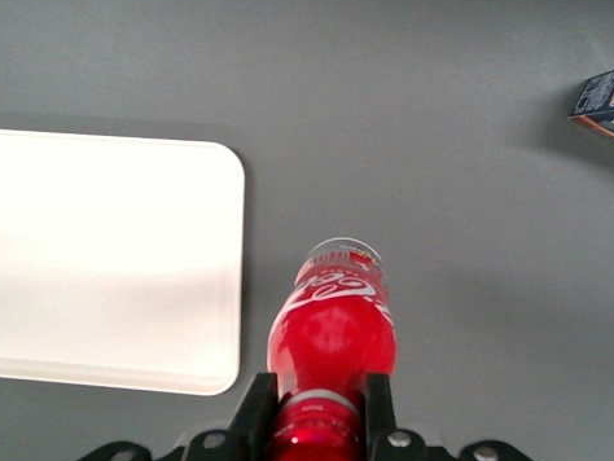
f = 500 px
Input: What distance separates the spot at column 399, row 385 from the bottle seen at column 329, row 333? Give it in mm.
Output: Somewhere around 380 mm.
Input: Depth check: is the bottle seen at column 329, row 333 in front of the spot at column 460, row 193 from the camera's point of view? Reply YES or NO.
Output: YES
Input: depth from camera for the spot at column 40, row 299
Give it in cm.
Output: Its depth is about 56 cm.
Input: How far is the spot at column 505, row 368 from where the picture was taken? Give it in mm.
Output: The depth is 511 mm.
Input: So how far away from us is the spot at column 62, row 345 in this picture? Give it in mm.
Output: The camera is 565 mm from the spot at column 62, row 345.
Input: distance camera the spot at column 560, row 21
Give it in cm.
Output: I'd estimate 46 cm.
